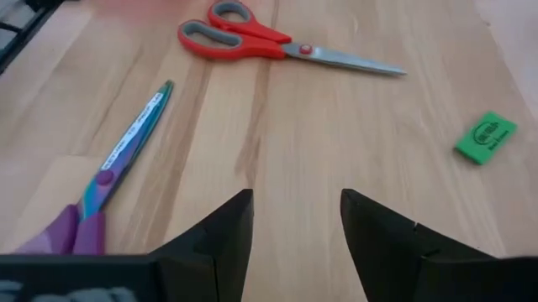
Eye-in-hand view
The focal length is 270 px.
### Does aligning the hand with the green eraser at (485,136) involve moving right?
yes

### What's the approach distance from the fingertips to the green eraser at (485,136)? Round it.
7 cm

